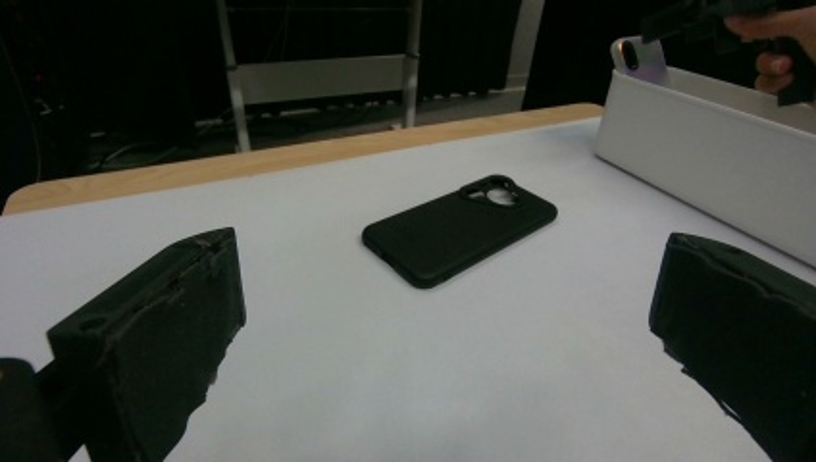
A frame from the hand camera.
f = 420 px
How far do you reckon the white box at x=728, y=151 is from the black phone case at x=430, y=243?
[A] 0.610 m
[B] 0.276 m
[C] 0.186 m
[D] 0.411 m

[B]

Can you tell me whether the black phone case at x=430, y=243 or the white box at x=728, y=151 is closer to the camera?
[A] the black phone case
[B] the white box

[A]

